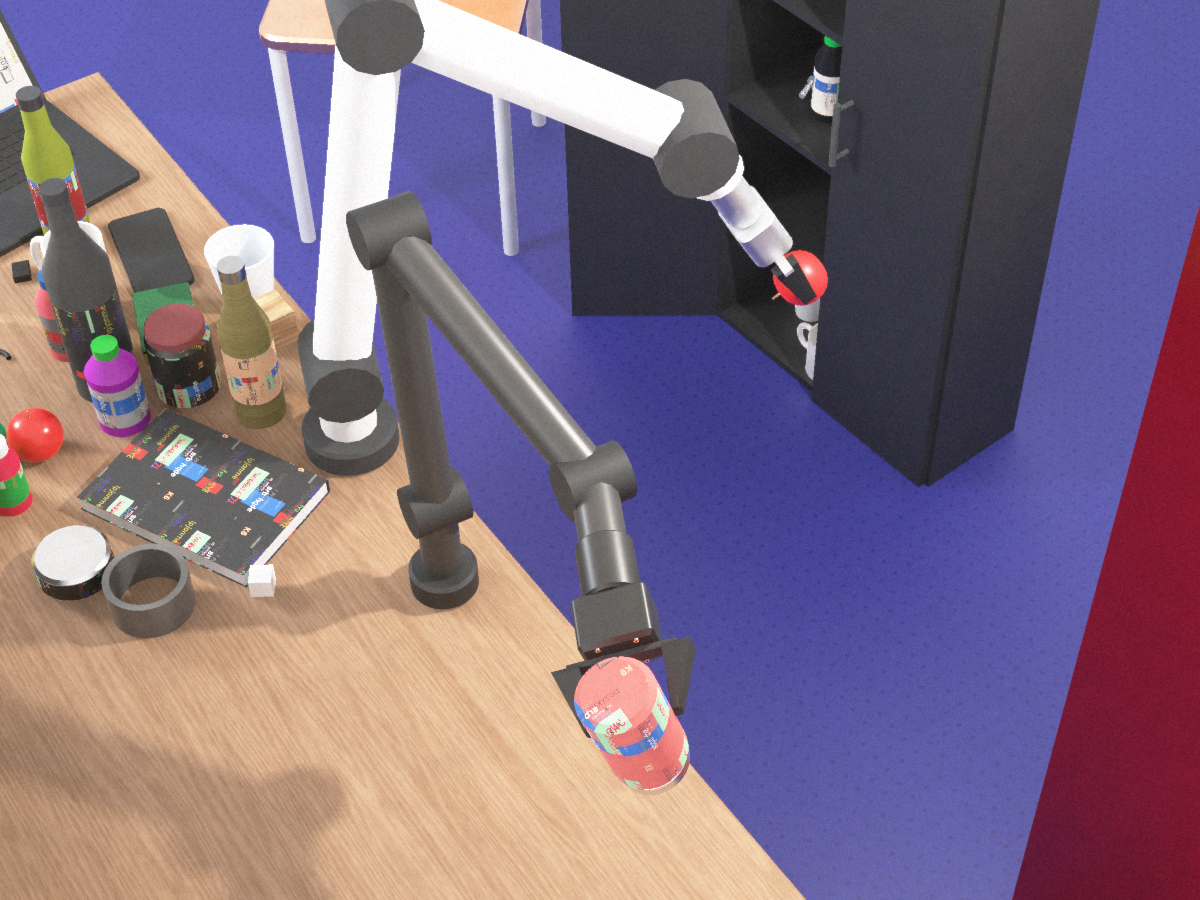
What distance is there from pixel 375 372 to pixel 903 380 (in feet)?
3.841

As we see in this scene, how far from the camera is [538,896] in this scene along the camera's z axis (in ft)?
6.124

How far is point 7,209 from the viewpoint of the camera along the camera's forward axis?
2546mm

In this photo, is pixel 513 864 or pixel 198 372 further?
pixel 198 372

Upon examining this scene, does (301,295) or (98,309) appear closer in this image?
(98,309)

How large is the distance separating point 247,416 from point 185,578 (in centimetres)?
26.7

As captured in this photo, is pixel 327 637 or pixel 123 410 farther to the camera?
pixel 123 410

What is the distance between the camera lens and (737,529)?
123.21 inches

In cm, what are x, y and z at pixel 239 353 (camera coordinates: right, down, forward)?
(-40.5, -10.8, 219.7)

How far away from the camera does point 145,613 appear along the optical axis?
205.3cm

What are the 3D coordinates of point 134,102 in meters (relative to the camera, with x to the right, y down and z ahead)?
(-0.931, -0.695, 3.912)

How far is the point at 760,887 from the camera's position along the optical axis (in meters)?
1.869

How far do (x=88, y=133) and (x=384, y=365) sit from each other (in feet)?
2.816

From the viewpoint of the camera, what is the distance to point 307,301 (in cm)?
350.9

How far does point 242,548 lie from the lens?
2137 millimetres

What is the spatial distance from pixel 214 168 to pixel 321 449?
1.697m

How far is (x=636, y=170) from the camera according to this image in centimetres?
322.3

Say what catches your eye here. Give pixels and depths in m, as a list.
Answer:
- can (72, 562): 2.111 m
- jar (633, 725): 1.558 m
